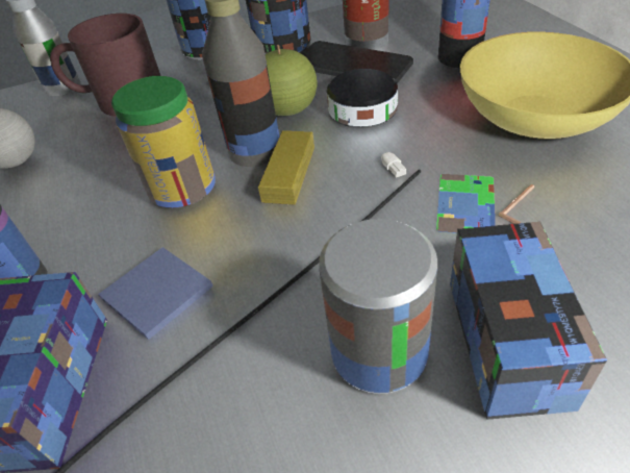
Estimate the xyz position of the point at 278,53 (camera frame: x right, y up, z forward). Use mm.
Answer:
(-41, 211, 602)

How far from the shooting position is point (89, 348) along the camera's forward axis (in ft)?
1.352

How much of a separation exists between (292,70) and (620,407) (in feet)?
1.506

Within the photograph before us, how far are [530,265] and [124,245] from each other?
0.368 m

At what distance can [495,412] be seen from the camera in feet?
1.122

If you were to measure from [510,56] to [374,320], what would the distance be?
0.472 m

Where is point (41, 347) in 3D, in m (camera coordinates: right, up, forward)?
(-0.181, -0.074, 0.355)

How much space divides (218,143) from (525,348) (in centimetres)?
43.0

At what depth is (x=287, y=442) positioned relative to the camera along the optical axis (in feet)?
1.167

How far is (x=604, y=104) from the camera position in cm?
56.6

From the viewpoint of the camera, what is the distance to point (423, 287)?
302mm

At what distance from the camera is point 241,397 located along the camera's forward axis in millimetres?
383

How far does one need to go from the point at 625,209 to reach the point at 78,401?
49.7 cm

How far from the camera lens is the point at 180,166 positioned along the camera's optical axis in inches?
19.78

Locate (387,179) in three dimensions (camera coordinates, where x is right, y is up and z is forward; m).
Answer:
(0.077, 0.060, 0.541)

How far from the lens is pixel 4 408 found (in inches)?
12.79

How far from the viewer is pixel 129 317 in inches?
17.22
